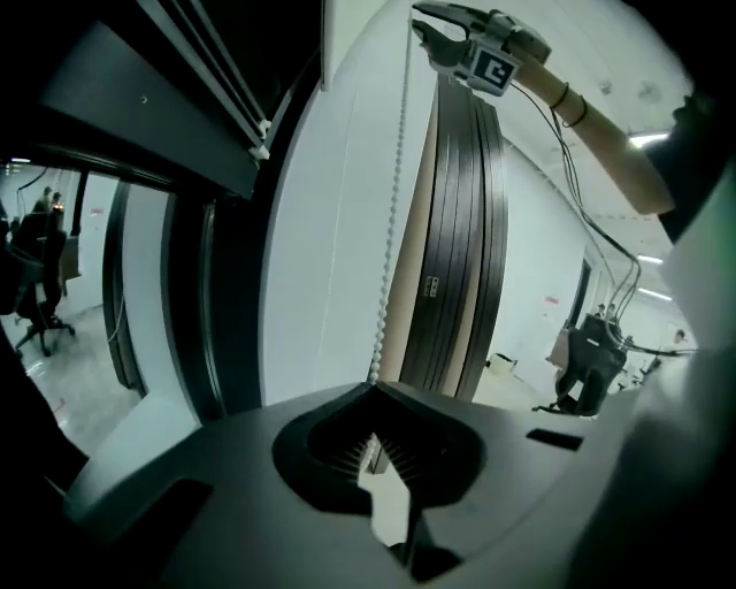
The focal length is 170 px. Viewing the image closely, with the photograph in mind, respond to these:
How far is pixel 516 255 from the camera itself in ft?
5.696

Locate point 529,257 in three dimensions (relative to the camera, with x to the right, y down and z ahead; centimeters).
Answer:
(212.1, -51.9, 179.2)

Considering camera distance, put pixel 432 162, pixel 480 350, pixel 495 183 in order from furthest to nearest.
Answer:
pixel 480 350, pixel 495 183, pixel 432 162

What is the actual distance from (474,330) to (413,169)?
0.620 meters

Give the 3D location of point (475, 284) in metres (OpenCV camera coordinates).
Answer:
(0.396, -0.042, 0.593)

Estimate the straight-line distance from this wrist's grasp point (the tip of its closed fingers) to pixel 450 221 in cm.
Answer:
44.9

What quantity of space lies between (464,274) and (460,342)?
0.892ft

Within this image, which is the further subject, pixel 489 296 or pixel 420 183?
pixel 489 296

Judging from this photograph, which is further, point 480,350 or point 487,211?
point 480,350

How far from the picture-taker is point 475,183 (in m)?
0.489

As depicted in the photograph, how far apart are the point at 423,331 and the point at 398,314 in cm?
10.6

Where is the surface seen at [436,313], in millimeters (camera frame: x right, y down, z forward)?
(192, 51, 481)

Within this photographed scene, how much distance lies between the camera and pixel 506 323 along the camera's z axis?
2.033 m

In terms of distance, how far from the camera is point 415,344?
19.47 inches

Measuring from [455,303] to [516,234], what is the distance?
77.46 inches

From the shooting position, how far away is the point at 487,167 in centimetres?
47.9

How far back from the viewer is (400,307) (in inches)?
17.65

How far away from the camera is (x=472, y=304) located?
0.607 m

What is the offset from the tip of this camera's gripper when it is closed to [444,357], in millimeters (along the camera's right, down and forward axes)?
(281, 186, 513)

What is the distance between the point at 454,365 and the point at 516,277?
2001 millimetres

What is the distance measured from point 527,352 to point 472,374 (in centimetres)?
270.8

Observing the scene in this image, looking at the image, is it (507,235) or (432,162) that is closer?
(432,162)

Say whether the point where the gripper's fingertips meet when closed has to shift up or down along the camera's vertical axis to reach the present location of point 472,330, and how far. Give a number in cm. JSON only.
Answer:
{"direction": "down", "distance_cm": 8.8}

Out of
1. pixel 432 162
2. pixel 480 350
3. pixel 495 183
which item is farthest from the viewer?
pixel 480 350

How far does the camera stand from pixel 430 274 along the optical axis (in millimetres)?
437

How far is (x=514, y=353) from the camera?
2.257 metres
